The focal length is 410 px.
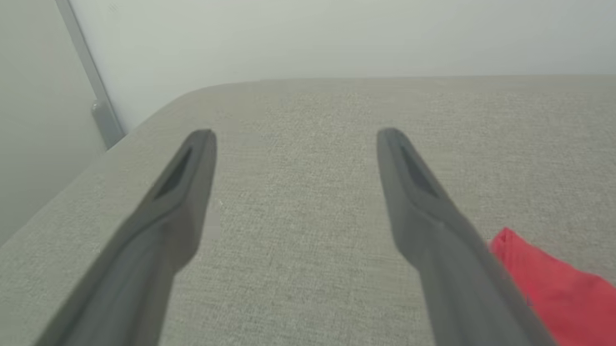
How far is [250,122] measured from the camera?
44.5 centimetres

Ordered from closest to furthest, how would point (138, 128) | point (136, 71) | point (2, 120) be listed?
1. point (138, 128)
2. point (2, 120)
3. point (136, 71)

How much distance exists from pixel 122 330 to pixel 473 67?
66.8 cm

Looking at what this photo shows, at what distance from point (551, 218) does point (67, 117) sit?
898 mm

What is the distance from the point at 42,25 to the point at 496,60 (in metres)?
0.836

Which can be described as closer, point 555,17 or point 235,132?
point 235,132

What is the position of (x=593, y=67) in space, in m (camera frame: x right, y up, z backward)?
(0.432, 0.158, -0.579)

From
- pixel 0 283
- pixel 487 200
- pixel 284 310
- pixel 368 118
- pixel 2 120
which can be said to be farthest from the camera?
pixel 2 120

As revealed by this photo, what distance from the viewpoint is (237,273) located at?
27.5 cm

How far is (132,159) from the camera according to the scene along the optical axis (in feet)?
1.433

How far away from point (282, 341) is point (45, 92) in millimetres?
790

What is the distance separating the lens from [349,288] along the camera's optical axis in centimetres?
25.2

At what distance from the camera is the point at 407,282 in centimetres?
24.8

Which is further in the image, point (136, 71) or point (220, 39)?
point (136, 71)

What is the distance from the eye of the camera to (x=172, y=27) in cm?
76.1

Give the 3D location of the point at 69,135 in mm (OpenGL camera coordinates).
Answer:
(-507, 80, -859)

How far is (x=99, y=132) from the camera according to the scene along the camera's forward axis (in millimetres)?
931

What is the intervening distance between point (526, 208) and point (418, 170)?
22.2 cm

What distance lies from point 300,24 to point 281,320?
0.552 m

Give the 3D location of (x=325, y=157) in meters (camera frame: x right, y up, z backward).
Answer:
(0.016, 0.014, -0.358)

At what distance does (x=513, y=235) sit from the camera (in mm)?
242

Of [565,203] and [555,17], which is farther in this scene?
[555,17]

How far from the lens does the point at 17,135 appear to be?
2.466 ft
